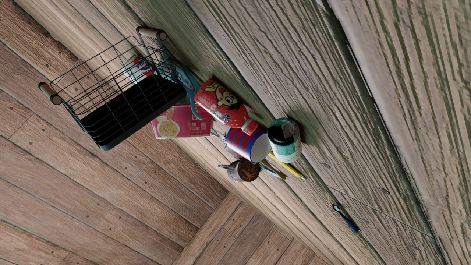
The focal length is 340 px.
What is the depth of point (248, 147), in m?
0.734
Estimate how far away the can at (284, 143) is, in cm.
61.2
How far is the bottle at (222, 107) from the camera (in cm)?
68.7
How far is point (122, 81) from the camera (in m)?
0.618
